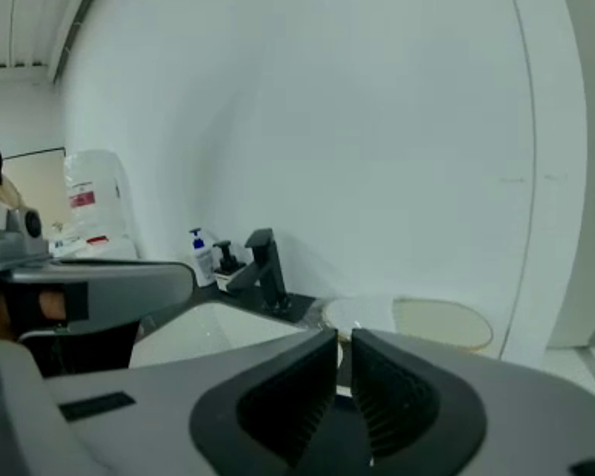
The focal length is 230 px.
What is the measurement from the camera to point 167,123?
0.685m

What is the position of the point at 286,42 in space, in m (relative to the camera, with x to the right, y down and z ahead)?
(-0.037, -0.399, 0.380)

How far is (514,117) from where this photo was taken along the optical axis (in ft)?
0.731

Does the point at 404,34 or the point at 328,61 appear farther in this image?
the point at 328,61

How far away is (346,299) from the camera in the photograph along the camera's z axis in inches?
19.38

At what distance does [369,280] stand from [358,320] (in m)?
0.089

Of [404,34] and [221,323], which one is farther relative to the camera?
[221,323]

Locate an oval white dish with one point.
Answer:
[435, 322]

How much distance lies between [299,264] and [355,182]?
244 millimetres

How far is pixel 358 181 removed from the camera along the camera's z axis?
406mm

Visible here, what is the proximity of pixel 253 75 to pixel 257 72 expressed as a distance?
0.048 feet

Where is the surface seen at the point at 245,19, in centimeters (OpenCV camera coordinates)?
(-14.7, -50.8, 40.9)

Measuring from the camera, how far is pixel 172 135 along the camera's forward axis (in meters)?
0.685

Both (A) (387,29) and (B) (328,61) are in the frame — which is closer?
(A) (387,29)

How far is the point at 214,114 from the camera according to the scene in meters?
0.549

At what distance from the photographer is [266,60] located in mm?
418

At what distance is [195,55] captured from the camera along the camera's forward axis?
0.530m

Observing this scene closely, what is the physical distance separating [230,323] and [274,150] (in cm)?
46.3
